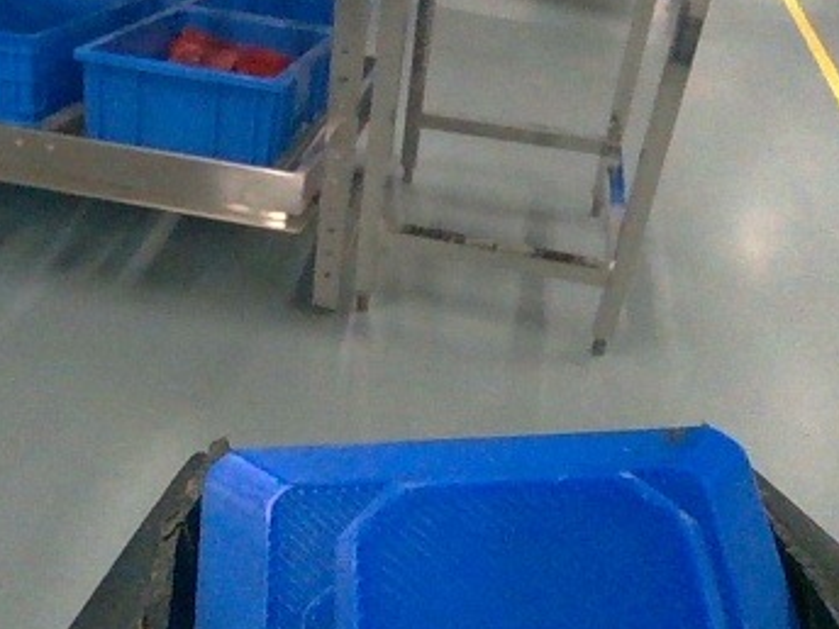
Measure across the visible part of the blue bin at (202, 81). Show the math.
Actual size ≈ 39.7 cm
Edges: (82, 63), (313, 99)
Apparent size = √((313 − 82)² + (99 − 63)²) = 234 px
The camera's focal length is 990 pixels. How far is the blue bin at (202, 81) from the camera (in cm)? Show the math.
Distance from the camera = focal length × actual size / apparent size = 990 × 39.7 / 234 = 168.0 cm
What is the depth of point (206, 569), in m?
0.076
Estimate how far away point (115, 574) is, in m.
0.072
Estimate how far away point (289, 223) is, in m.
1.671
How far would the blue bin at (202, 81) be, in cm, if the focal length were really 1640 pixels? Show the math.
Distance from the camera = focal length × actual size / apparent size = 1640 × 39.7 / 234 = 278.2 cm
